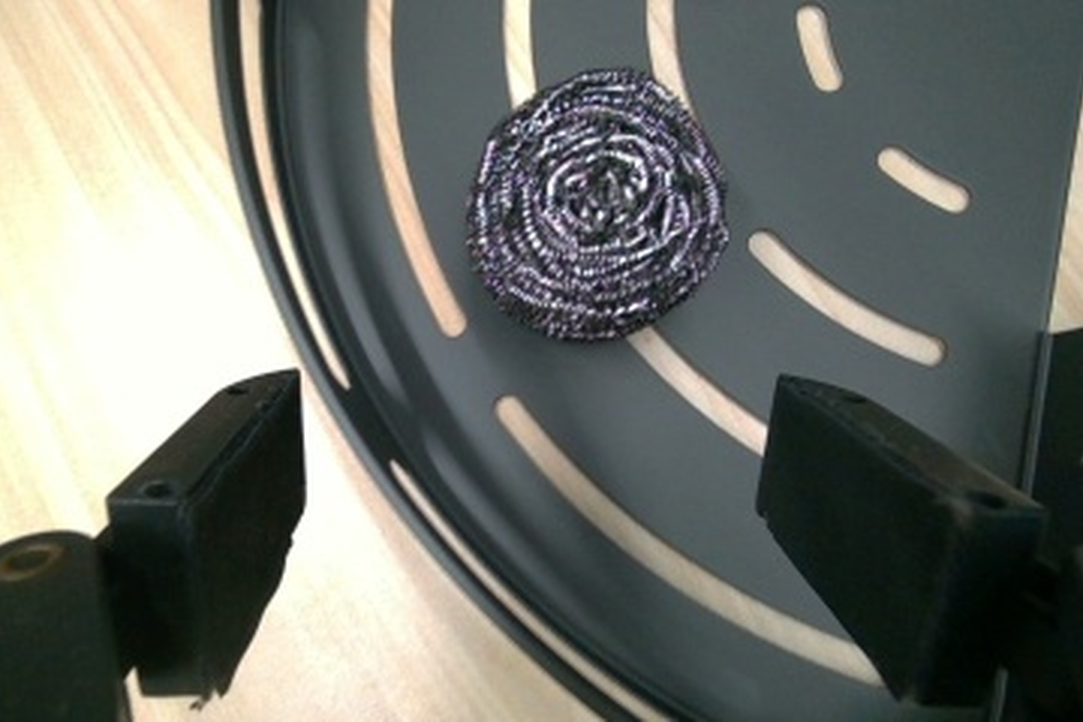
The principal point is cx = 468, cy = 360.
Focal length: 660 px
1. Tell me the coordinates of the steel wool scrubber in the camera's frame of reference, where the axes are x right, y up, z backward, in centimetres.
(2.8, 3.4, -13.9)
